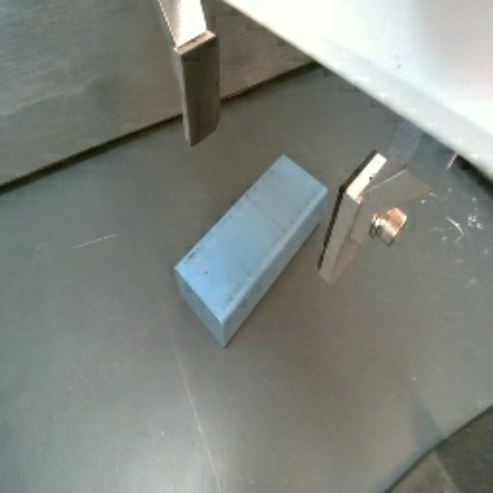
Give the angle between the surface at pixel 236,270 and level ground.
1 deg.
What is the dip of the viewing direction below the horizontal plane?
54 deg.
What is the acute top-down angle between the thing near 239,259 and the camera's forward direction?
42 deg.
